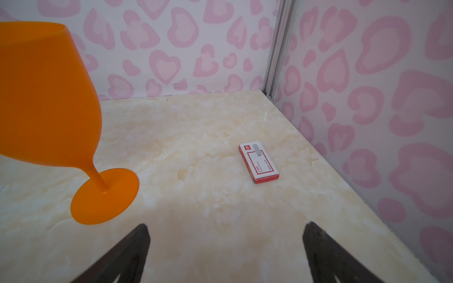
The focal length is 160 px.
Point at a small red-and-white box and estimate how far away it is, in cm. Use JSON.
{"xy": [262, 168], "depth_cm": 23.8}
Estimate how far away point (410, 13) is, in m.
0.20
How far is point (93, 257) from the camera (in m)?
0.16
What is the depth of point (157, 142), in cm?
28.0
